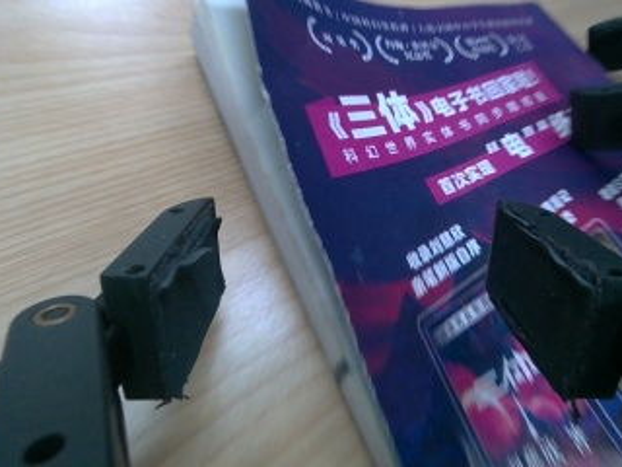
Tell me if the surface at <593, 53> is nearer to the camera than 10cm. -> nope
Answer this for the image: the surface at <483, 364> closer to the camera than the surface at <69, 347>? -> nope
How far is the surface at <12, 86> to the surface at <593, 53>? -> 24.8cm
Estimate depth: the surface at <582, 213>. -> 14.5cm
